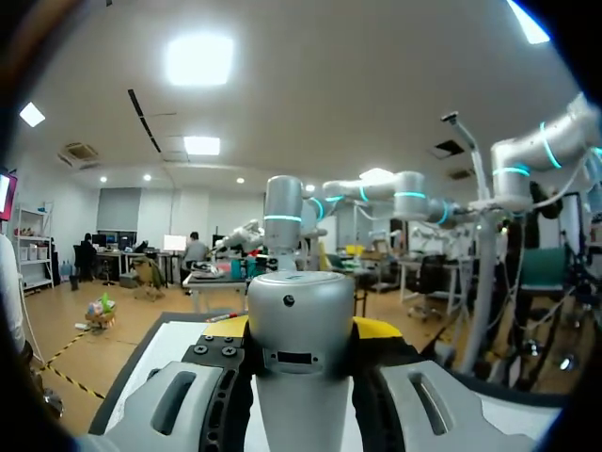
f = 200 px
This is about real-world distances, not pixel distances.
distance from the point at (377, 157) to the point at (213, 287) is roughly 332 cm
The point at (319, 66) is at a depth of 137 cm.
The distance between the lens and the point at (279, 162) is 369 cm.
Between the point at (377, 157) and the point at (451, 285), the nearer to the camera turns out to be the point at (451, 285).
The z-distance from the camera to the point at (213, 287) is 137 cm.
